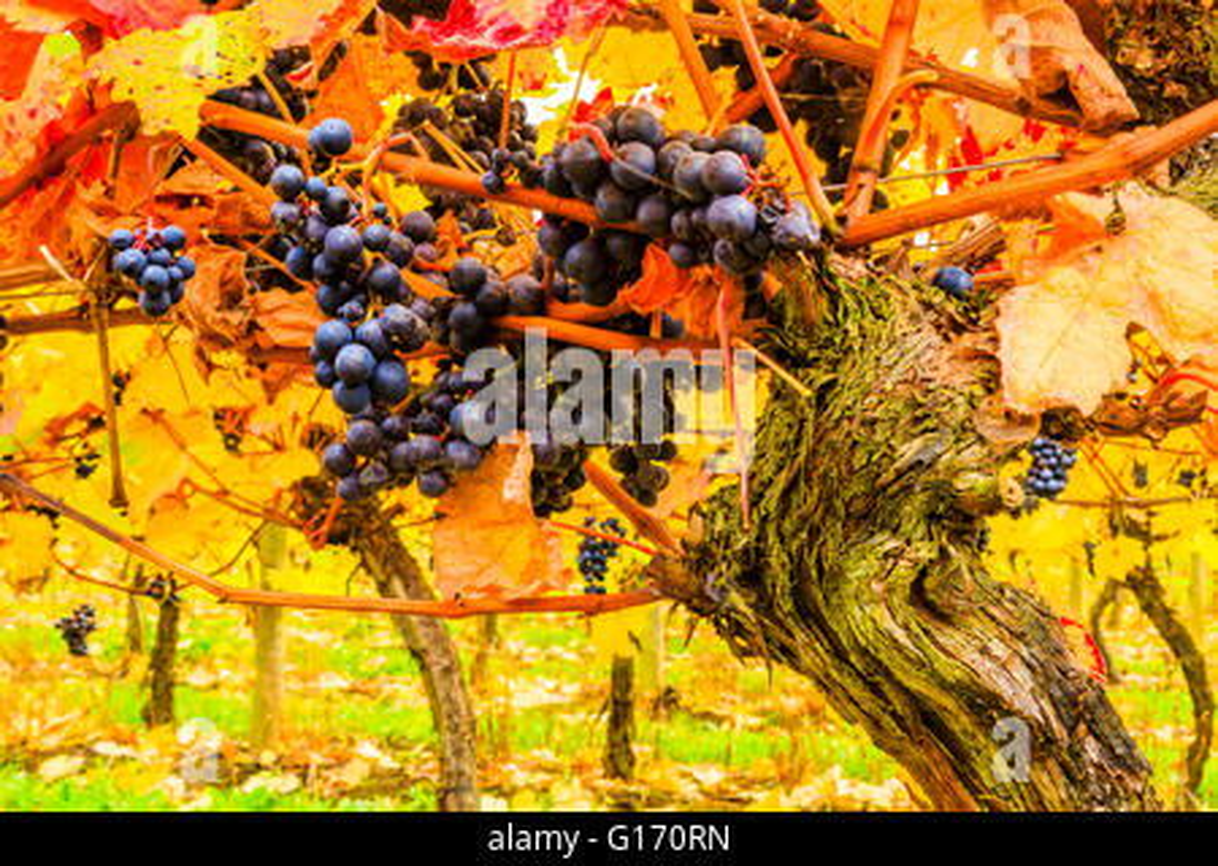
The real-world length of the bunch of dark purple grapes at (664, 204) comes to approximately 12.4 cm.
The yellow autumn leaf at (182, 66) appears at a camera distance of 70.8 cm.
The orange leaf at (496, 531) is roughly 6.9 cm across.
Between the bunch of dark purple grapes at (664, 204) and the orange leaf at (496, 531), the lens is nearest to the bunch of dark purple grapes.
